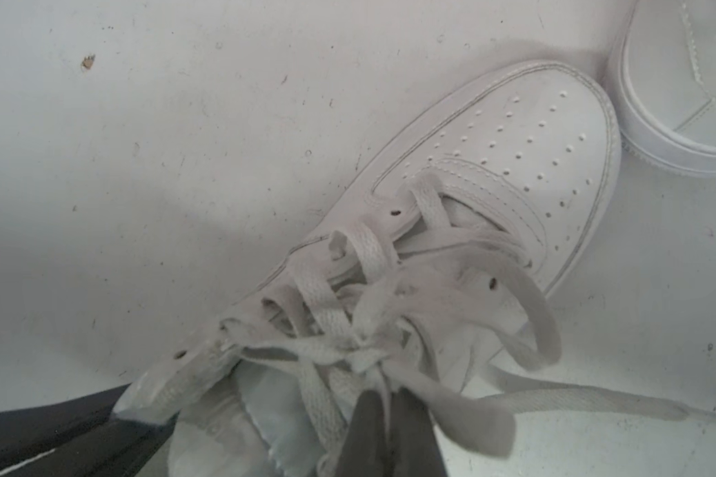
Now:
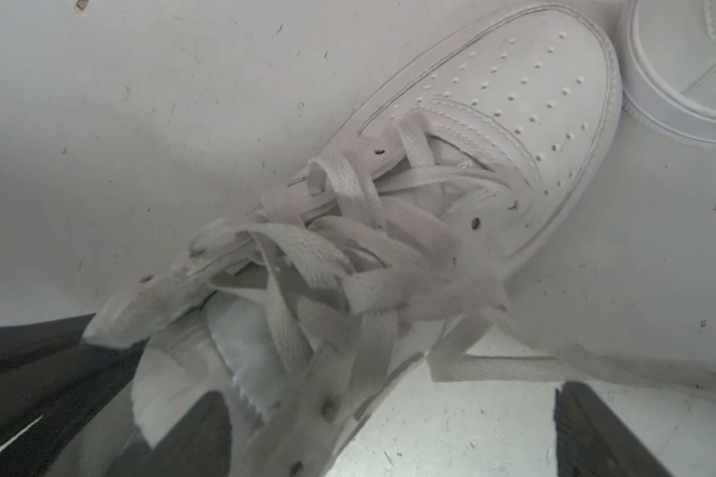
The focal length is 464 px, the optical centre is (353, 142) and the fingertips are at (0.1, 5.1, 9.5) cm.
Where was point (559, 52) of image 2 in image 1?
[561, 111]
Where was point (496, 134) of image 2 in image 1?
[507, 193]
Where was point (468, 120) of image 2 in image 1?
[478, 179]
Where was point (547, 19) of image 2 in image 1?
[547, 78]
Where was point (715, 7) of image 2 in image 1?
[700, 56]
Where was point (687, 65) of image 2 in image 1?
[677, 105]
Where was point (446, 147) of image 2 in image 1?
[460, 207]
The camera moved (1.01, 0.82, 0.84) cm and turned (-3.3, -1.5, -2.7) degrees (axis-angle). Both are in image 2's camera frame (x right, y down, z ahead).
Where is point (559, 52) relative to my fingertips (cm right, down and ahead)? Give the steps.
Match in image 1: (561, 111)
Lens distortion: small, but non-square pixels can throw off triangulation
Depth by eye ≈ 18.2 cm
Right of the camera ≈ 8.1 cm
Down from the camera ≈ -3.3 cm
Offset = (right, down, depth) − fingertips = (8.1, -3.3, 18.2) − (0.1, 5.1, 9.5) = (8.0, -8.4, 8.7) cm
Is that point where the fingertips would close? no
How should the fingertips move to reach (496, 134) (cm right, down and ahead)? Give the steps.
Match in image 1: (507, 193)
Lens distortion: small, but non-square pixels can throw off triangulation
Depth by eye ≈ 16.8 cm
Right of the camera = (x − centre x) × depth / focal length = (496 − 353) × 16.8 / 464 = 5.2 cm
Down from the camera = (y − centre y) × depth / focal length = (134 − 142) × 16.8 / 464 = -0.3 cm
Offset = (right, down, depth) − fingertips = (5.2, -0.3, 16.8) − (0.1, 5.1, 9.5) = (5.1, -5.4, 7.3) cm
Is that point where the fingertips would close? no
